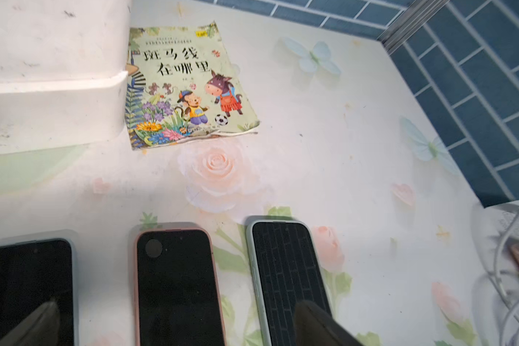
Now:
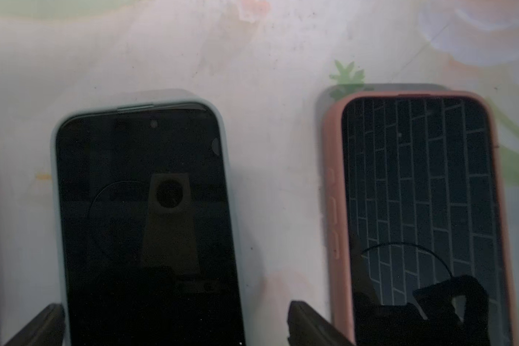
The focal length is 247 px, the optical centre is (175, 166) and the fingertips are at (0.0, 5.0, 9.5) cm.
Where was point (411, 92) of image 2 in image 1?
[172, 228]
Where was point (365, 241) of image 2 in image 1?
[148, 310]
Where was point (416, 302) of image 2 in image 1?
out of view
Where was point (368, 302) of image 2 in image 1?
out of view
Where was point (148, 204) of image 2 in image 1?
[25, 297]
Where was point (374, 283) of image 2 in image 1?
[152, 335]
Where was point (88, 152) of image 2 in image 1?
out of view
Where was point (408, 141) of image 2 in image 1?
[170, 253]
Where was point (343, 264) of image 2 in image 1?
[137, 324]
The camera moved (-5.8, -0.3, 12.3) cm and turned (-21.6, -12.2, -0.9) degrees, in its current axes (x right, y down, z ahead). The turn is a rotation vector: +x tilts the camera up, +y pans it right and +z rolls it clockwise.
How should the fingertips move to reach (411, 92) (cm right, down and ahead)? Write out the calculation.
Same point in image 1: (172, 228)
Lens distortion: small
With the camera's turn undone = (172, 228) rotated by (21.6, 12.2, 0.9) degrees = (225, 134)
Parallax in x = 225 - 411 = -186 px
Pixels from centre = 225 - 175 = 50 px
Depth = (focal length * move right - pixels from centre * move ahead) / parallax = (247 * (-5.8) - 50 * 12.3) / (-186) = (-1432.6 - 615) / (-186) = -2047.6 / (-186) = 11.0 cm
Right of the camera ~ 10.5 cm
Down from the camera ~ -3.1 cm
Offset = (right, down, depth) - fingertips = (10.5, -3.1, 11.0) - (0.0, 5.0, 9.5) = (10.5, -8.1, 1.5) cm
Between the fingers? no
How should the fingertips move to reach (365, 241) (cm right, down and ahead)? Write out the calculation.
Same point in image 1: (148, 310)
Lens distortion: small
With the camera's turn undone = (148, 310) rotated by (21.6, 12.2, 0.9) degrees = (200, 203)
Parallax in x = 200 - 365 = -165 px
Pixels from centre = 200 - 175 = 25 px
Depth = (focal length * move right - pixels from centre * move ahead) / parallax = (247 * (-5.8) - 25 * 12.3) / (-165) = (-1432.6 - 307.5) / (-165) = -1740.1 / (-165) = 10.5 cm
Right of the camera ~ 8.1 cm
Down from the camera ~ 2.9 cm
Offset = (right, down, depth) - fingertips = (8.1, 2.9, 10.5) - (0.0, 5.0, 9.5) = (8.1, -2.1, 1.0) cm
Between the fingers? no
